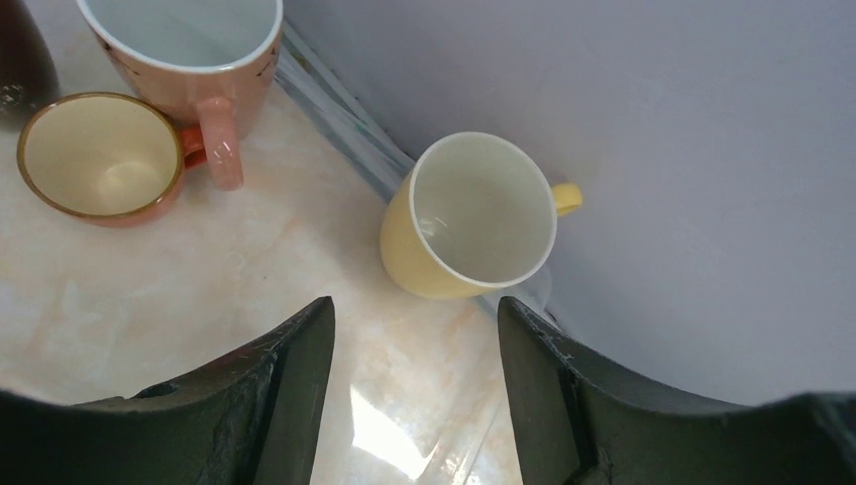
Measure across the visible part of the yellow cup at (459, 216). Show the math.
Actual span ≈ 7.8 cm
Endpoints: (405, 181), (538, 269)
Apparent span = √((538 − 405)² + (269 − 181)²) = 159 px
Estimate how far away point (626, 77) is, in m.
0.200
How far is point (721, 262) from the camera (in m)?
0.227
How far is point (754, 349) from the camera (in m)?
0.249
